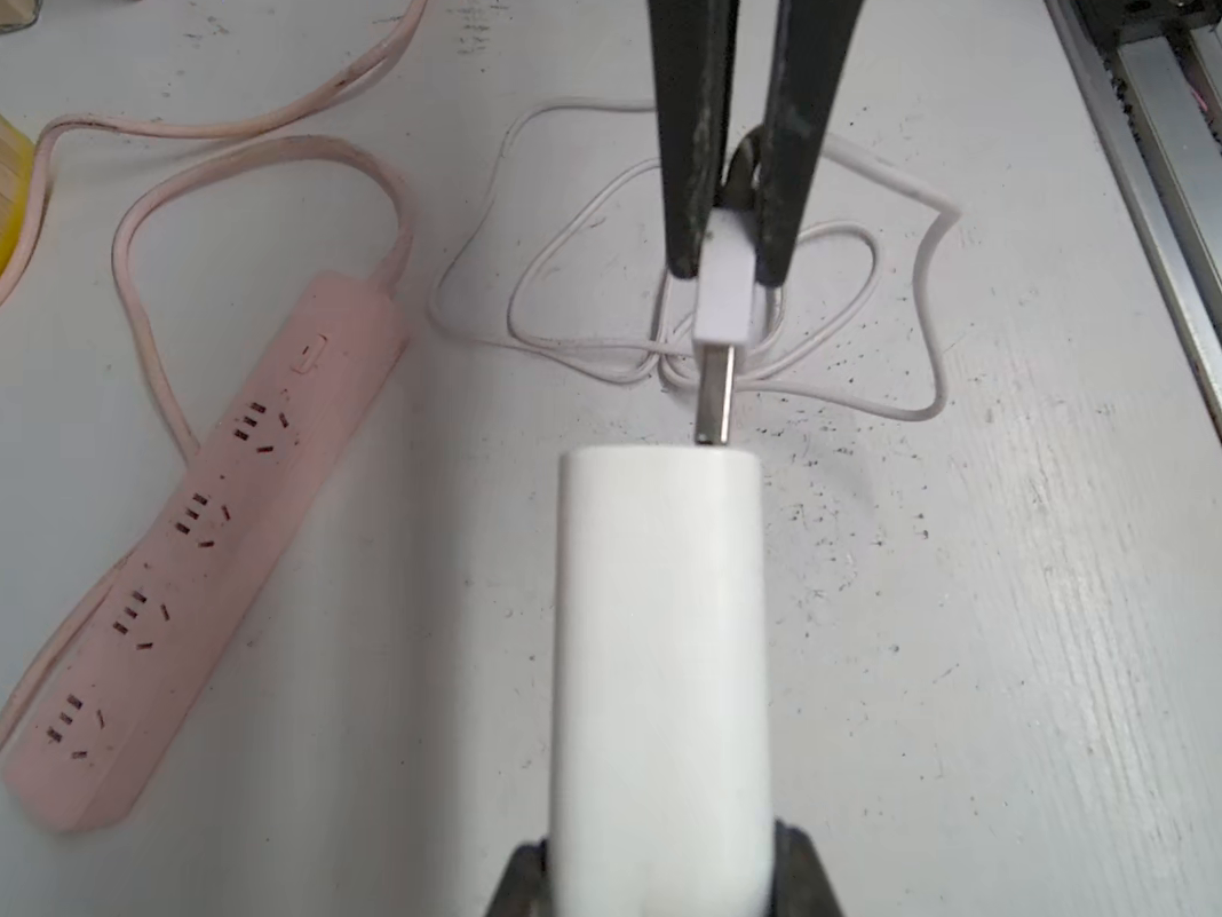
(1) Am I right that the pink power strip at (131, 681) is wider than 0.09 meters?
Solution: no
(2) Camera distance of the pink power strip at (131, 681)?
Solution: 11.9 inches
